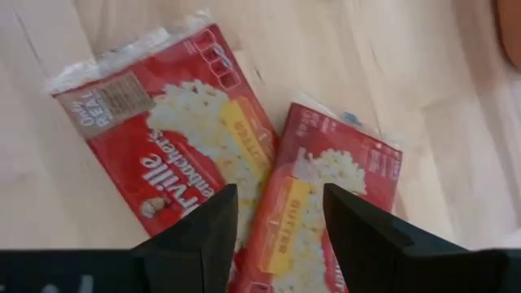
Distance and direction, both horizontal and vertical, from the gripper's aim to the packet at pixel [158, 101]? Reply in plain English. Before approaching the packet at pixel [158, 101], the arm must first move 7.2cm left and 2.6cm up.
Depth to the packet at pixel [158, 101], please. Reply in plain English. Seen from the camera, the packet at pixel [158, 101] lies at a depth of 16.1cm.
